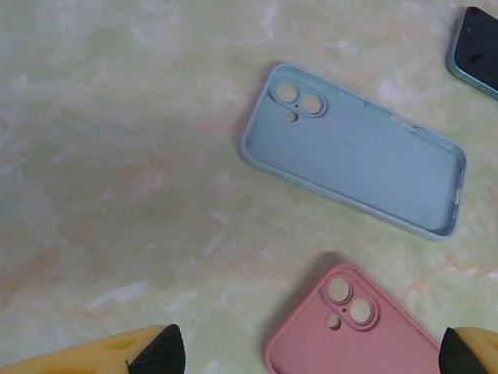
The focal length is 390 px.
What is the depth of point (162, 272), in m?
0.208
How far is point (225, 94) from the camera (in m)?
0.249
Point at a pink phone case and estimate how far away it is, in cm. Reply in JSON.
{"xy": [363, 359], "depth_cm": 22.2}
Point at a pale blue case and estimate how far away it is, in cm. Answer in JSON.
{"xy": [353, 149], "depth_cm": 26.0}
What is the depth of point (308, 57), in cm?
27.5
